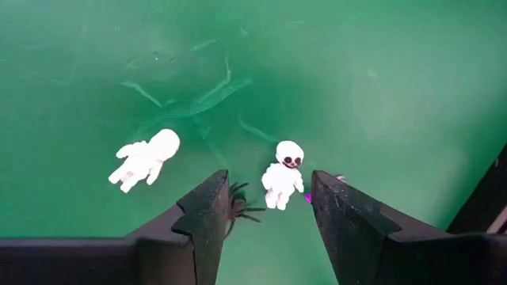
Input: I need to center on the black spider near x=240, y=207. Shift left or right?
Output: Hmm, left.
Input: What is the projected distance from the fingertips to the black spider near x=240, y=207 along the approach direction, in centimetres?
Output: 2.5 cm forward.
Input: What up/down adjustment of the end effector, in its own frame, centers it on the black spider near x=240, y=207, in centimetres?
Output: Shift 2.9 cm down.
